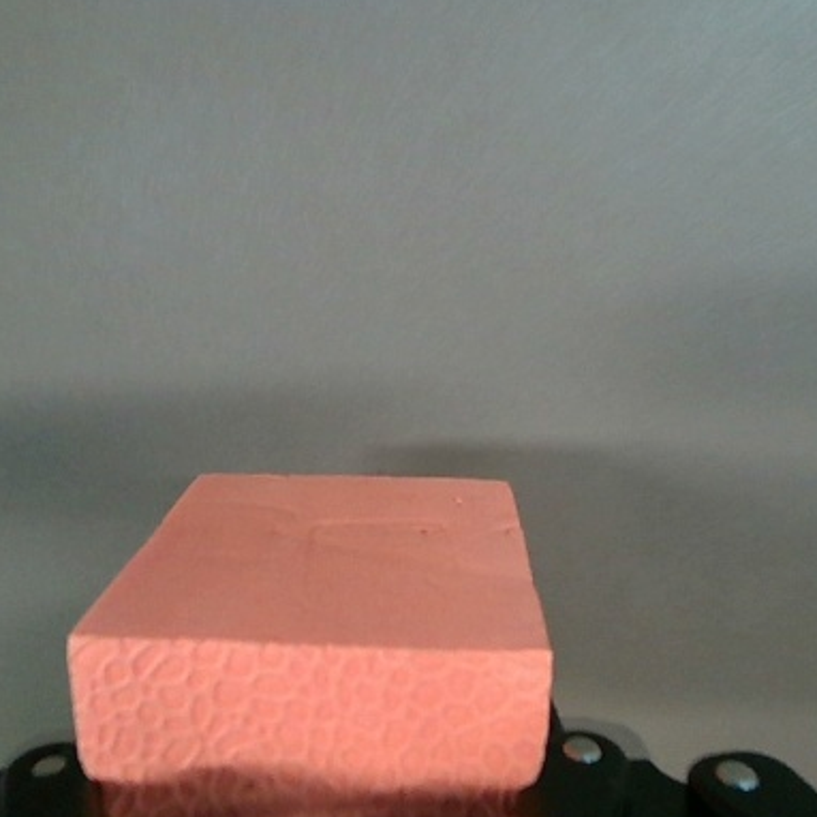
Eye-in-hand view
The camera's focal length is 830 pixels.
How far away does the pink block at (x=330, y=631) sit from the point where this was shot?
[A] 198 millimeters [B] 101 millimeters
[B] 101 millimeters

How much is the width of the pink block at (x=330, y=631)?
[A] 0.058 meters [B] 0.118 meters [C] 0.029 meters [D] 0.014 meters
[A] 0.058 meters

